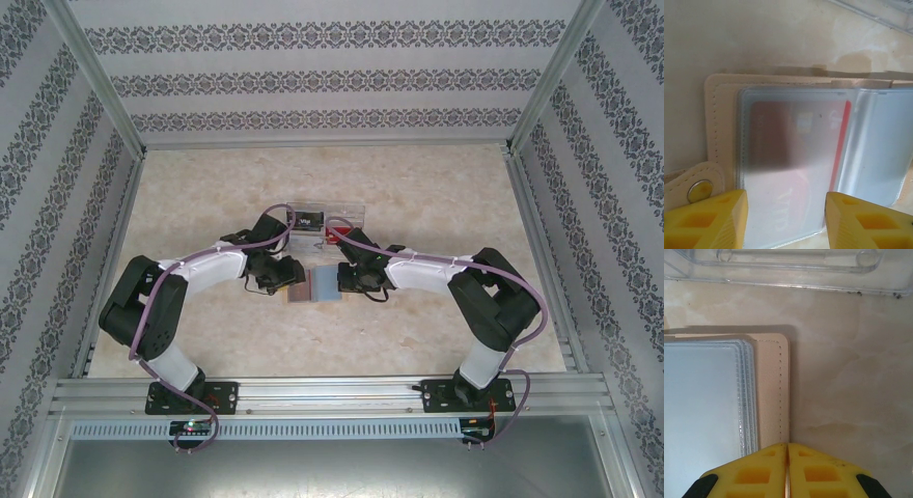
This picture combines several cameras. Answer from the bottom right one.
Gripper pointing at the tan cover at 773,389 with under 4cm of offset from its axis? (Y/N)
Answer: Y
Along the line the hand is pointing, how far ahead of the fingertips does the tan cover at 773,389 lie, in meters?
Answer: 0.011m
